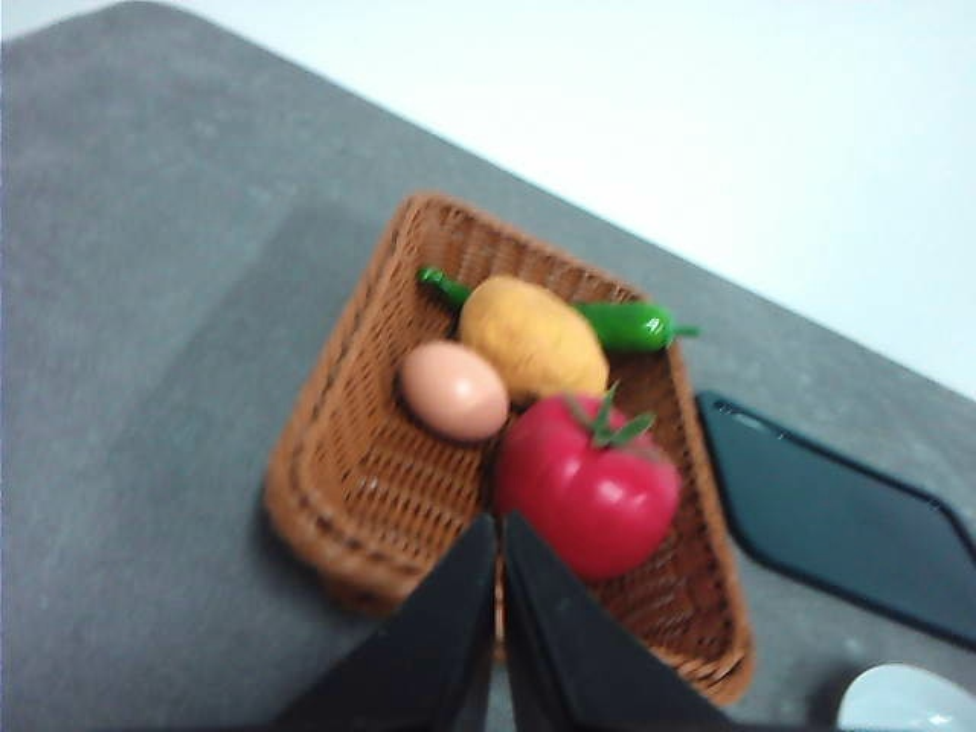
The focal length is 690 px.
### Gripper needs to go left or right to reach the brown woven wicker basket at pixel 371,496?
left

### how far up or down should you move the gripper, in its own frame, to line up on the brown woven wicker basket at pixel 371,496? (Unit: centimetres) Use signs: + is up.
-9.1

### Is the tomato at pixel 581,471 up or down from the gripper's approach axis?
down

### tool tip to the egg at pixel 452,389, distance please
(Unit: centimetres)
21.2

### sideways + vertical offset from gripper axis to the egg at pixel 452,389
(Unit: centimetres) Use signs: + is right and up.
(-2.4, -5.6)

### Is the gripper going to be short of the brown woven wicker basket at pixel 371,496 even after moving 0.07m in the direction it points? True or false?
True.

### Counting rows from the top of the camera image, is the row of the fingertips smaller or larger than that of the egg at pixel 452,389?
Larger.

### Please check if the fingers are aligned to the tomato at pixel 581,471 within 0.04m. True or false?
False.

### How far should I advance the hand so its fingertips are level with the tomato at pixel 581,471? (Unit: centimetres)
14.6

